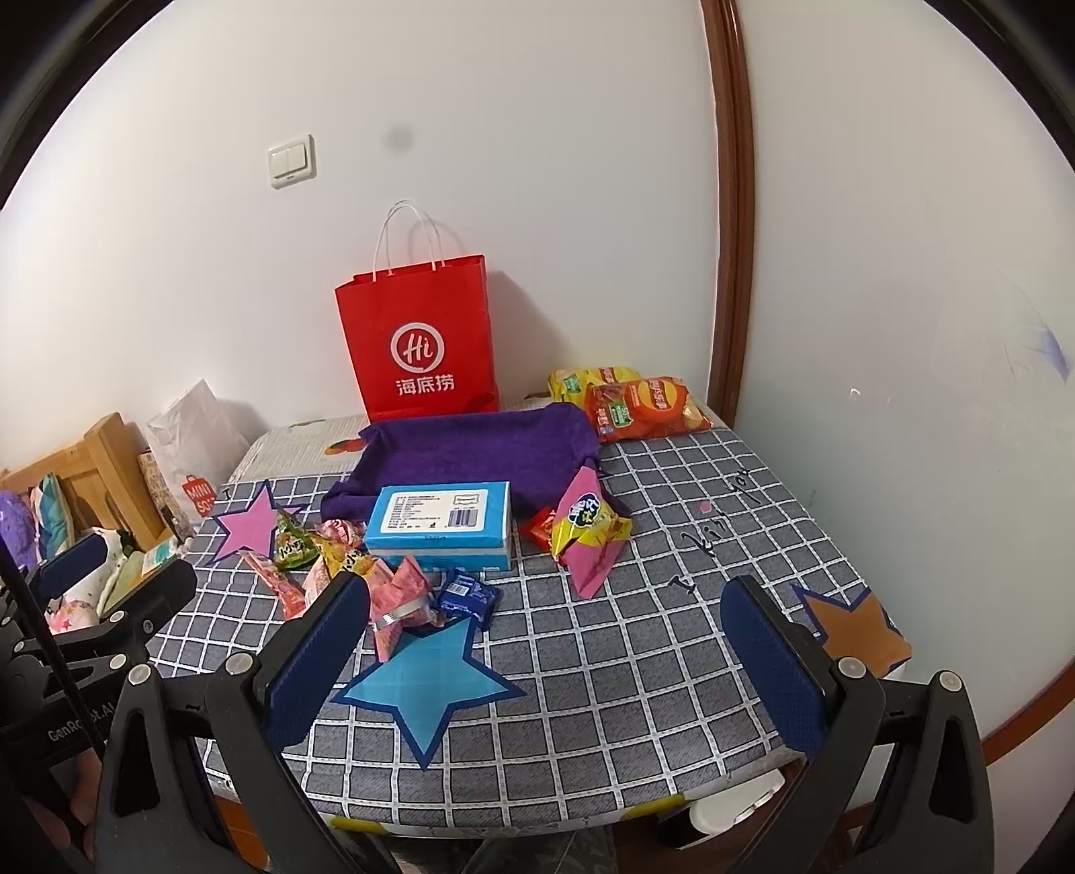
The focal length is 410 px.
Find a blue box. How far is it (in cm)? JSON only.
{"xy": [457, 523], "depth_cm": 41.8}
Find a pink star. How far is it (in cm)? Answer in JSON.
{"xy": [252, 526], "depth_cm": 49.5}
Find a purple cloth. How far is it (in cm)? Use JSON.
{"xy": [535, 450], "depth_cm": 62.3}
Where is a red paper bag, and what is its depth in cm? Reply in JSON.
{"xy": [416, 326], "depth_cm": 58.0}
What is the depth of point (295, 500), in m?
0.544
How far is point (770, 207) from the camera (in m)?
0.561
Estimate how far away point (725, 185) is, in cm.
60.9
